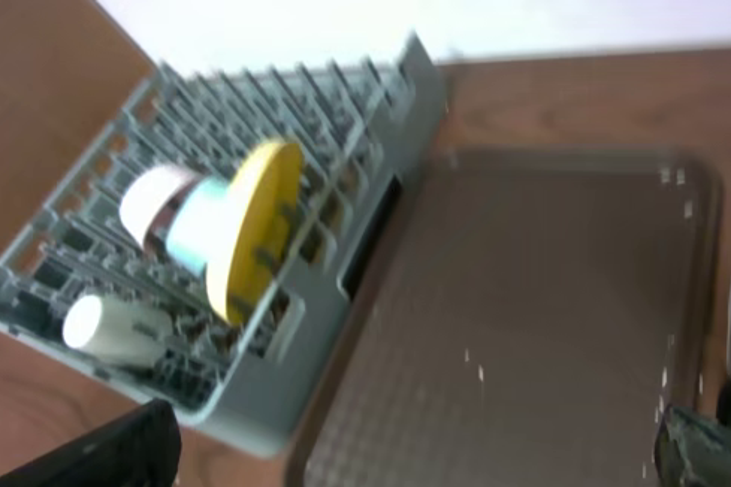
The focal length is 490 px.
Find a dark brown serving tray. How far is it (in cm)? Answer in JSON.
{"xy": [516, 353], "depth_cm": 41.0}
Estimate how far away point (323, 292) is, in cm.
46.9
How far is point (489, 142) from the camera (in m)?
0.551
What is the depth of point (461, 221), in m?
0.505
